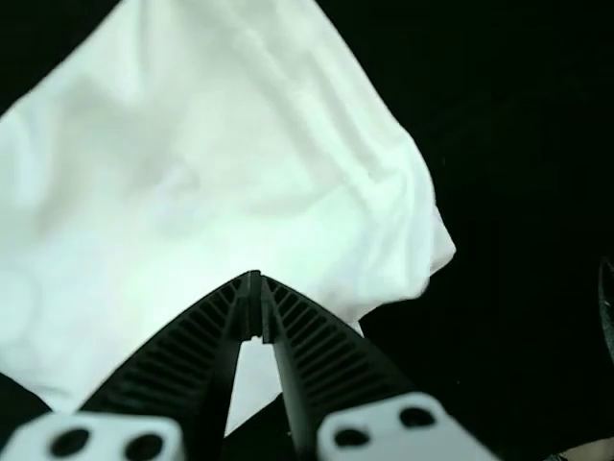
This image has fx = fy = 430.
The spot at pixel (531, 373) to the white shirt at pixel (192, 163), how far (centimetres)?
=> 17.3
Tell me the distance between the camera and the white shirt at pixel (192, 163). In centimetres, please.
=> 18.3
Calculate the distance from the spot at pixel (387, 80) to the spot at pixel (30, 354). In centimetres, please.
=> 20.0
